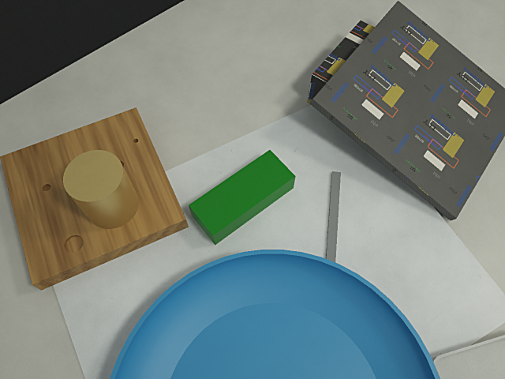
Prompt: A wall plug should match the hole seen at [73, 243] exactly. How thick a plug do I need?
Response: 1.7 cm

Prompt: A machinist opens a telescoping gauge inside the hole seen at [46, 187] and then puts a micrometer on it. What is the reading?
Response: 0.8 cm

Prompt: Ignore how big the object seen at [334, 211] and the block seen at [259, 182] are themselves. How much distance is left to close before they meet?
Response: 3.7 cm

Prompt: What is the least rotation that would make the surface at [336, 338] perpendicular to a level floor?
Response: 90°

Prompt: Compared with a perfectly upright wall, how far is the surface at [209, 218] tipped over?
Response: 90°

